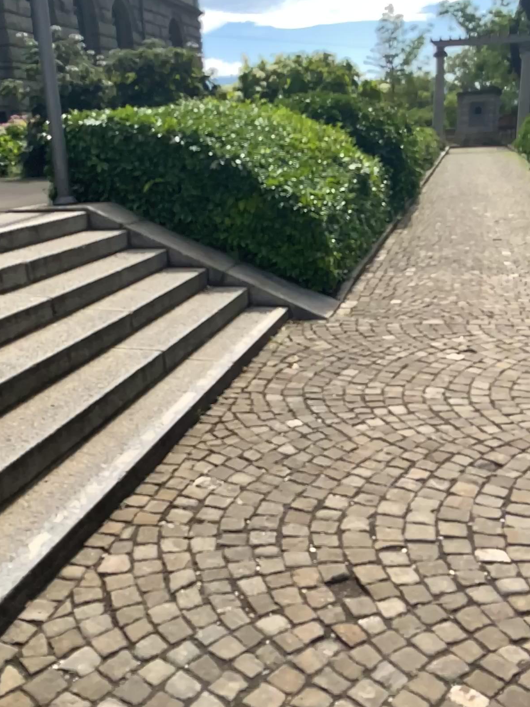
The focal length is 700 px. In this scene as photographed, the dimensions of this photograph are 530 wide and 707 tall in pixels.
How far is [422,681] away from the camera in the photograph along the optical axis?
1.90 meters

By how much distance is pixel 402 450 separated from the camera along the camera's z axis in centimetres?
336

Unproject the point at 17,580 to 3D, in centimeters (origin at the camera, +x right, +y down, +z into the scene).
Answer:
(-78, 72, 219)

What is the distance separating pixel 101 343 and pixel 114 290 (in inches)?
33.2

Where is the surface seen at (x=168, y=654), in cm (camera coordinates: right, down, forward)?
(-28, 88, 204)

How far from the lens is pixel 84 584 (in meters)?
2.33

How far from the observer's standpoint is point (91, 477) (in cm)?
290

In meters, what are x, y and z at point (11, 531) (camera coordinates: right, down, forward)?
(-0.90, 0.63, 2.48)

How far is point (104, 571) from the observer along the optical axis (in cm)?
241

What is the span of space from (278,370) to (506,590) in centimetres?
246

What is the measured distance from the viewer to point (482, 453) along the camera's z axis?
3287 millimetres

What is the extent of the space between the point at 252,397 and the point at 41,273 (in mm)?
1632

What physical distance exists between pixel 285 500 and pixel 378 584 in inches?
26.1

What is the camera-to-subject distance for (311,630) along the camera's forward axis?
2123mm

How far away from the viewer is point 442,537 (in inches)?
103

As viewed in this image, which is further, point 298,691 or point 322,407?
point 322,407

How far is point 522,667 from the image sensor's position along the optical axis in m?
1.94

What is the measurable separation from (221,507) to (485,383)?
2049mm

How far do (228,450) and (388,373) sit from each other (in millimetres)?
1473
